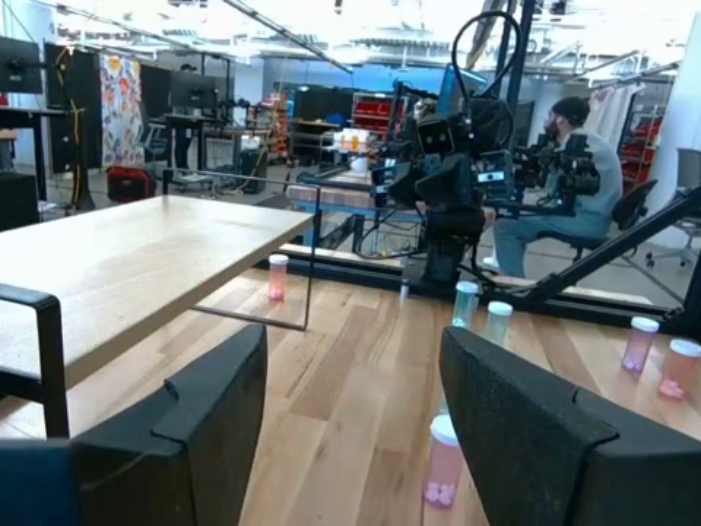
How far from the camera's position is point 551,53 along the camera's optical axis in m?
4.171

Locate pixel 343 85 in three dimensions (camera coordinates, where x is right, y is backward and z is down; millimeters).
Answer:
(-70, -4525, -1691)

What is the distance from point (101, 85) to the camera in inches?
169.19

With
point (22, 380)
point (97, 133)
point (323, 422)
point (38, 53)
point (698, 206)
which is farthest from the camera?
point (97, 133)

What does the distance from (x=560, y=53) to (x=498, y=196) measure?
4.267m

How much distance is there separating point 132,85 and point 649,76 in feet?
15.301

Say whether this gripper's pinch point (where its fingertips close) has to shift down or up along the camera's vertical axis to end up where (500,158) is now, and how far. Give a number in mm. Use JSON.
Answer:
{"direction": "up", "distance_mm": 147}

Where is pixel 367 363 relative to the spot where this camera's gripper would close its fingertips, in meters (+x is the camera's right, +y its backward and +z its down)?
(0.015, -0.414, 0.090)

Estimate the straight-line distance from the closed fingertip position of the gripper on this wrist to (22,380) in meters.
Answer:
0.156

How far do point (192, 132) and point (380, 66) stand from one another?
1.950 meters

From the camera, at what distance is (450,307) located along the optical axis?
71.6cm

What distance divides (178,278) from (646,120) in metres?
4.968

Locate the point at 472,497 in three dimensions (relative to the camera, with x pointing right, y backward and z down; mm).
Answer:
(88, -348, 171)

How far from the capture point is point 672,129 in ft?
13.425

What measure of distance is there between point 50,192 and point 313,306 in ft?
14.635

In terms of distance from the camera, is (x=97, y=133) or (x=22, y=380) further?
(x=97, y=133)

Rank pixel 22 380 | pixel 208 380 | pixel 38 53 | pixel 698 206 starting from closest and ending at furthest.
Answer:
pixel 208 380 < pixel 22 380 < pixel 698 206 < pixel 38 53

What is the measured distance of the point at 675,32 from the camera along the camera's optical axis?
402.2 cm

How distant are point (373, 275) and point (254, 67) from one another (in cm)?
422.3

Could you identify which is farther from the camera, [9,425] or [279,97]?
[279,97]

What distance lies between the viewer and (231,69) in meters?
4.444

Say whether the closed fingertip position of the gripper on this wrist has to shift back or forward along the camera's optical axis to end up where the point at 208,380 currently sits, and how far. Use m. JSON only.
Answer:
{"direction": "back", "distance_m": 0.036}

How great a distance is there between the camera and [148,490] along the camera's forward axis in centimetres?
4.4

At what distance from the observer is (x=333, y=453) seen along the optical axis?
1.228 feet

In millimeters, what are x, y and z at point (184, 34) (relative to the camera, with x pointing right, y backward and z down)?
(-1552, -4322, -2136)

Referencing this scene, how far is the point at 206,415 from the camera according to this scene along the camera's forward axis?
6.3 cm

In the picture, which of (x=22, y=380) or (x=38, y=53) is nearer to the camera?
(x=22, y=380)
